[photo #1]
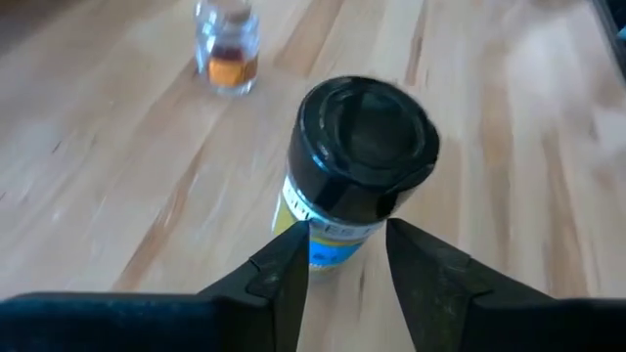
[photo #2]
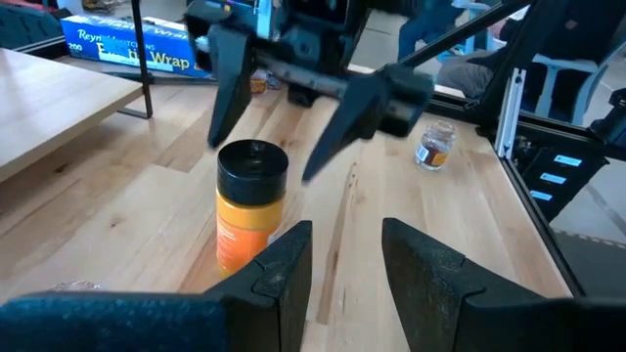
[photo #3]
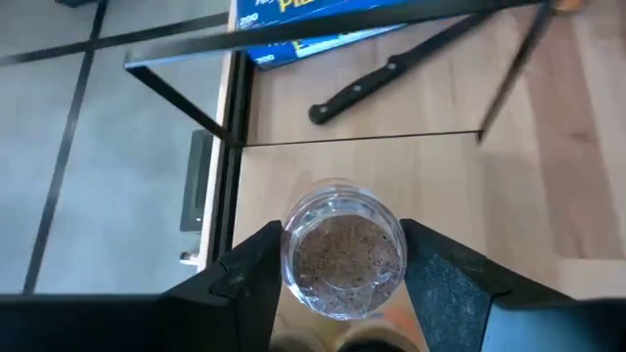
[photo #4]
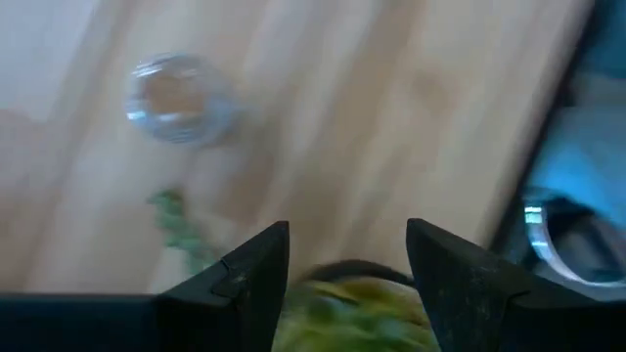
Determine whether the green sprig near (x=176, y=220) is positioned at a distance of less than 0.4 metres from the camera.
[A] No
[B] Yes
[B]
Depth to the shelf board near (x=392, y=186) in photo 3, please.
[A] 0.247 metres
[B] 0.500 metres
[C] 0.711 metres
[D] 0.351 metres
[A]
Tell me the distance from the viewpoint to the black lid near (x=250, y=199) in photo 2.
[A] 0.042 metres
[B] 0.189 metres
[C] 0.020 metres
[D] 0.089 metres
[B]
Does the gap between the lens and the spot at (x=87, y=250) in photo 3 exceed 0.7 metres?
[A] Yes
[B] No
[A]
